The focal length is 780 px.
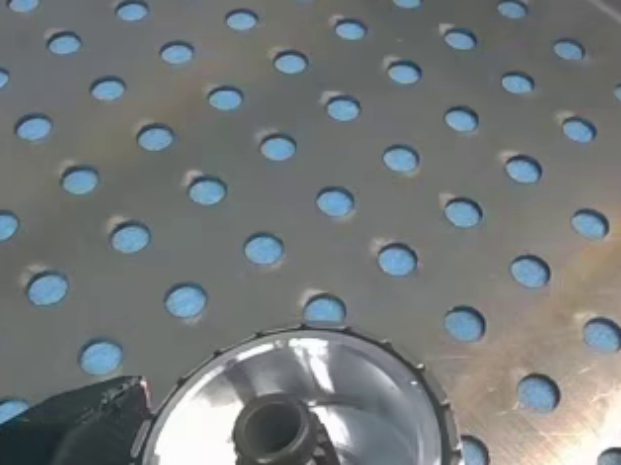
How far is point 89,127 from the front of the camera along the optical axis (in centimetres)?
14.8

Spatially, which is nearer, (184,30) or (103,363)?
(103,363)

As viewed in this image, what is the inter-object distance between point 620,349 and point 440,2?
85mm

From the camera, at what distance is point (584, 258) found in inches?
5.05

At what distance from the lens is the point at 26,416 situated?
0.08 m

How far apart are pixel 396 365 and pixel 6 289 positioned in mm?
72

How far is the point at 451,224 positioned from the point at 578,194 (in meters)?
0.02

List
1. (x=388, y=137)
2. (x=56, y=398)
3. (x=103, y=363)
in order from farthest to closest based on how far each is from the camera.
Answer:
1. (x=388, y=137)
2. (x=103, y=363)
3. (x=56, y=398)

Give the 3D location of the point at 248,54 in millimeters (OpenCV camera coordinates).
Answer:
(-12, -35, 159)

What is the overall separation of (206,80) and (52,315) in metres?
0.06

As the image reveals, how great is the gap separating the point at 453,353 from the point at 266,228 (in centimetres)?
3.8

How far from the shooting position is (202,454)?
8.4 cm

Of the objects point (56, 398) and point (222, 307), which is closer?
point (56, 398)

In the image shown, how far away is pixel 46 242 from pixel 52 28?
0.178ft

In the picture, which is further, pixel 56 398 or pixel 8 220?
pixel 8 220

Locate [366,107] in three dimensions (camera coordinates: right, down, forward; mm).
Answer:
(11, -23, 150)

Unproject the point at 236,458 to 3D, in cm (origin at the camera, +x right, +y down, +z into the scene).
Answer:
(-0.8, 2.3, 7.9)

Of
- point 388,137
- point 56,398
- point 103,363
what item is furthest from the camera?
point 388,137

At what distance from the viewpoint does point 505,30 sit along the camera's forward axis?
163 mm

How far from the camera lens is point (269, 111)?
15.0cm

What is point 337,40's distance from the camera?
0.529 feet

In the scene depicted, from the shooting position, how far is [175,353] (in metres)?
0.12

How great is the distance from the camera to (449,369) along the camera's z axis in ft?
0.38
